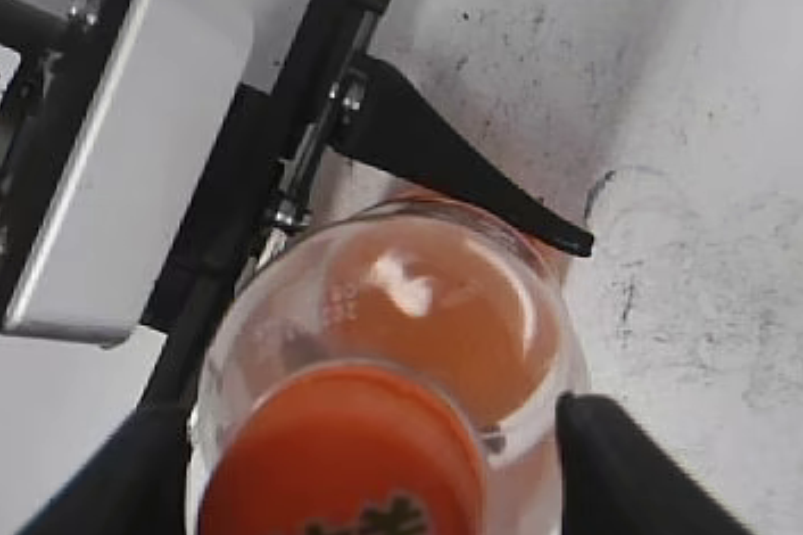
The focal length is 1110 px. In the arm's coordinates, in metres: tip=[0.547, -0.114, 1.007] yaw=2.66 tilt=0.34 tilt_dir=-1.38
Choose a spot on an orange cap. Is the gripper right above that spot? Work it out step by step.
Orange cap: at (337, 524)
Going straight down, the gripper lands at: (372, 489)
Offset right in the image ≈ -0.001 m
Offset up in the image ≈ 0.000 m
Image right, in the arm's axes = (cos(yaw), sin(yaw)) = (cos(2.66), sin(2.66)) = (-0.886, 0.463)
Image up, in the arm's axes = (-sin(yaw), cos(yaw)) = (-0.463, -0.886)
Move = offset right · image right + offset up · image up = -0.001 · (-0.886, 0.463) + 0.000 · (-0.463, -0.886) = (0.001, 0.000) m
Target = tip + move = (0.547, -0.114) + (0.001, 0.000) = (0.548, -0.114) m
Length of the move = √(0.001² + 0.000²) = 0.001 m
Lined up (within 0.02 m)? 0.001 < 0.02, so yes
